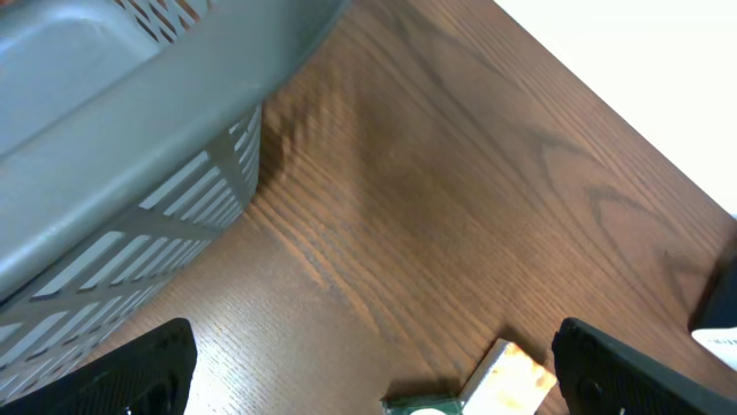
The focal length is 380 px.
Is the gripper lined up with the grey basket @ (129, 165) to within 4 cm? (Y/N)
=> N
